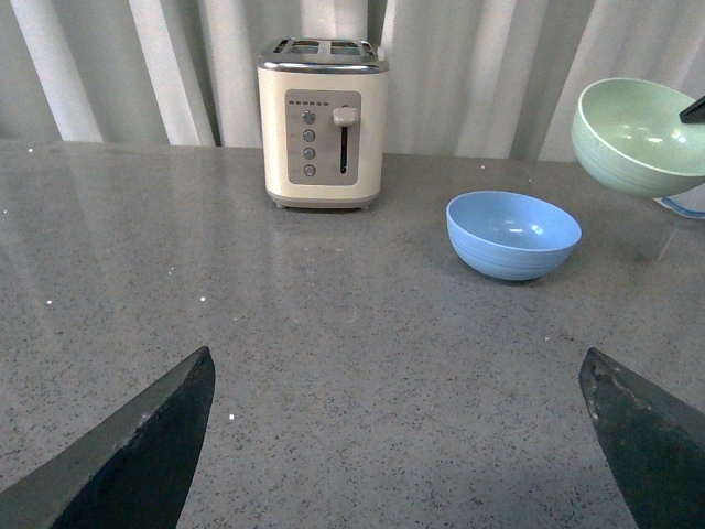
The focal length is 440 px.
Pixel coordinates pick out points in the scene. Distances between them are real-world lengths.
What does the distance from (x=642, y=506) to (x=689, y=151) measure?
0.478 m

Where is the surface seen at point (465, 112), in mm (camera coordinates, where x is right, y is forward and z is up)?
(194, 749, 270)

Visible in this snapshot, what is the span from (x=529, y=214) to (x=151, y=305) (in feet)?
1.353

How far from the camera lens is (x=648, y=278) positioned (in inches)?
18.61

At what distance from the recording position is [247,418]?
30.1 cm

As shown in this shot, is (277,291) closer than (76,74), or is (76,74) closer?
(277,291)

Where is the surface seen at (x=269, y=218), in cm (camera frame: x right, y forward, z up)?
(-10.5, 55.8, 6.6)

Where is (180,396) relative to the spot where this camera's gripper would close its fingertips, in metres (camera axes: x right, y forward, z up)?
(-0.041, -0.020, -0.002)

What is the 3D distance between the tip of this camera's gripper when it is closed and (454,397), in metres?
0.243

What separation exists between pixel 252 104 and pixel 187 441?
740 millimetres

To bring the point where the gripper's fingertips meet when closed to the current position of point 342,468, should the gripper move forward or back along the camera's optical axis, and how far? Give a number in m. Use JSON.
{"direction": "forward", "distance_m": 0.170}

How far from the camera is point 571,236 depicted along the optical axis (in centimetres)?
44.0

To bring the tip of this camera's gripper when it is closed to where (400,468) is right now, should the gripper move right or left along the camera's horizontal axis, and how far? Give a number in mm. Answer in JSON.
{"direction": "right", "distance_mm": 21}

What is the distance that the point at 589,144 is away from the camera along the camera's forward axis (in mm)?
407

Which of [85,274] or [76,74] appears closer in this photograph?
[85,274]

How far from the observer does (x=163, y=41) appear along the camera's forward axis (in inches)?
26.65

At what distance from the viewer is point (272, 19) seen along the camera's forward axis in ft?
2.204

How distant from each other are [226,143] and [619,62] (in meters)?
0.671

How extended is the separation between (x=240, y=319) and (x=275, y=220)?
194mm

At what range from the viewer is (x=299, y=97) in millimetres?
486

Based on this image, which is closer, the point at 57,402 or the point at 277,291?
the point at 57,402

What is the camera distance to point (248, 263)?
46.6cm

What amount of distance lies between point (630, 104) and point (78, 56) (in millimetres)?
804

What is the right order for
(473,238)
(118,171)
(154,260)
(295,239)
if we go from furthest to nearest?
(118,171)
(295,239)
(154,260)
(473,238)

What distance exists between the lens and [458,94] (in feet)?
2.430

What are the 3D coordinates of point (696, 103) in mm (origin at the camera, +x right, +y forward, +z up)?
(340, 430, 166)

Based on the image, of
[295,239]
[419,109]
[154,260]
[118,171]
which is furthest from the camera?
[419,109]
